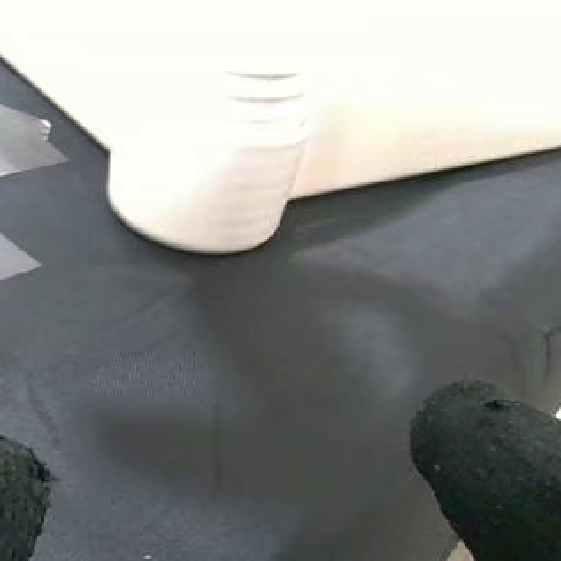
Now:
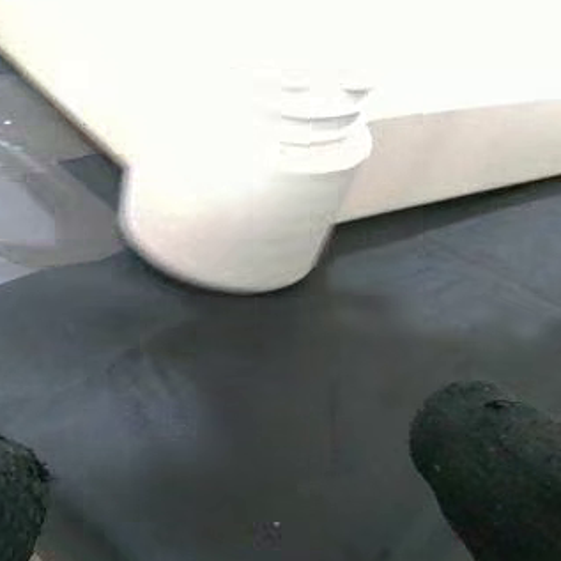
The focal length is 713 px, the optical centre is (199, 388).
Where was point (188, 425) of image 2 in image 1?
[69, 455]
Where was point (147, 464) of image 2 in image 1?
hidden
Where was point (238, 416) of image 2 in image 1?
[122, 441]
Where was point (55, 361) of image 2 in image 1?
out of view
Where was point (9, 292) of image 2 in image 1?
out of view
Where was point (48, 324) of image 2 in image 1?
out of view
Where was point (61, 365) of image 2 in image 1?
out of view
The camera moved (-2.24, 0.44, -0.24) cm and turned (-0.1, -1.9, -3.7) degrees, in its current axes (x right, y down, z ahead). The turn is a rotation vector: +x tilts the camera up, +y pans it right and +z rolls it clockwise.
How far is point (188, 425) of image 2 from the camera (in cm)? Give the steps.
In image 1: (69, 455)
Lens distortion: small
With the camera's turn undone = (69, 455) rotated by (0.1, 1.9, 3.7) degrees = (89, 446)
Parallax in x = 89 - 188 = -99 px
Pixels from centre = 89 - 199 = -110 px
Depth = (focal length * move right - pixels from centre * move ahead) / parallax = (713 * (-2.24) - (-110) * (-0.24)) / (-99) = (-1597.12 - 26.4) / (-99) = -1623.52 / (-99) = 16.4 cm
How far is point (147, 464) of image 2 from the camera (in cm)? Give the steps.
In image 1: hidden, so can't triangulate
Depth: about 15.4 cm
